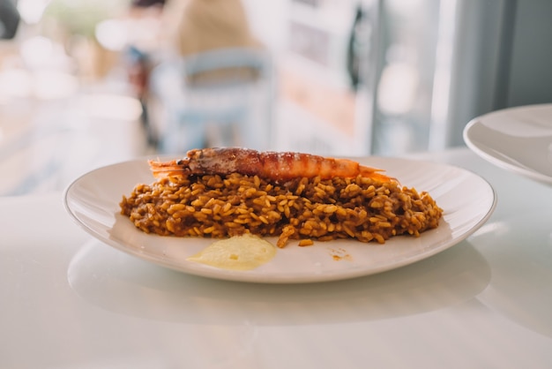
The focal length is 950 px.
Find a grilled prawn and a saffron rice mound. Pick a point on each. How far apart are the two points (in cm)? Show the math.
Grilled prawn: pixel (264, 165), depth ≈ 63.0 cm
Saffron rice mound: pixel (281, 207), depth ≈ 60.1 cm
Gap in the image plane ≈ 3.0 cm
Depth gap = 63.0 - 60.1 = 2.9 cm
Total distance = √(gap in the image plane² + depth gap²) = √(3.0² + 2.9²) = 4.2 cm
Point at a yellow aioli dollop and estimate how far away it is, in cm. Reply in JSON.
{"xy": [236, 252], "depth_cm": 57.4}
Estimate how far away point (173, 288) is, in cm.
57.0
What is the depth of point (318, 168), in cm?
63.5
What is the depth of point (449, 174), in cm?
68.5
